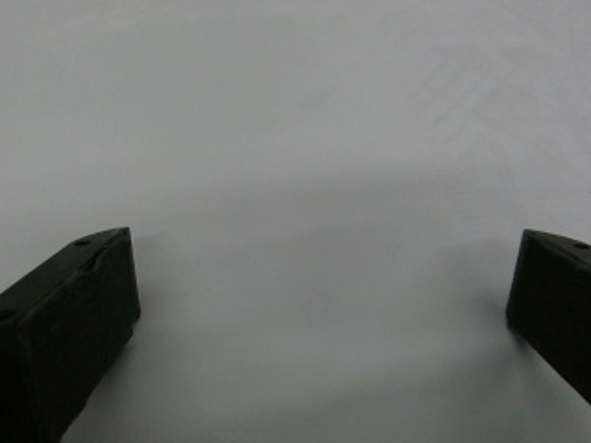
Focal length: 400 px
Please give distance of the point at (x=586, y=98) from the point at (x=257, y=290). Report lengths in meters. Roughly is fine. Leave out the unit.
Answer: 0.13
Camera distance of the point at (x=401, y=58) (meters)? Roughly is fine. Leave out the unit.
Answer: 0.15
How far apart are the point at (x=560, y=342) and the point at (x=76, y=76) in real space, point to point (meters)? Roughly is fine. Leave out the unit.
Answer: 0.17
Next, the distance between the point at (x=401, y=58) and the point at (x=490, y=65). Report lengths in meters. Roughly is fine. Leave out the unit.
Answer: 0.03
